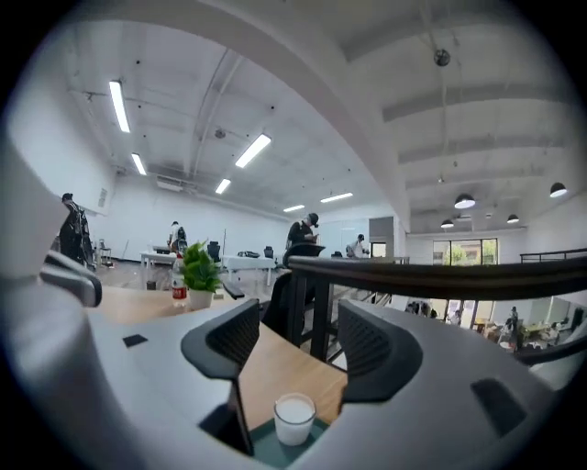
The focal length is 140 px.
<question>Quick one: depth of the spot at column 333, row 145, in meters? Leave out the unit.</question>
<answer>3.217</answer>
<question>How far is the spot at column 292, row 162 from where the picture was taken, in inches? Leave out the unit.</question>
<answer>160.1</answer>
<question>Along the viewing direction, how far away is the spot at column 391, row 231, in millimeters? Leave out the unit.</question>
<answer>4477</answer>
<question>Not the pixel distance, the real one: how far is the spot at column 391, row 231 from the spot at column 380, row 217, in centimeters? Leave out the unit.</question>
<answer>67.4</answer>
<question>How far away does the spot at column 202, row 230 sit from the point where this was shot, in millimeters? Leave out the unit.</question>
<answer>4940</answer>
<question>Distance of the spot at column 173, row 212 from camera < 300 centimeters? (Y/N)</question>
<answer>N</answer>
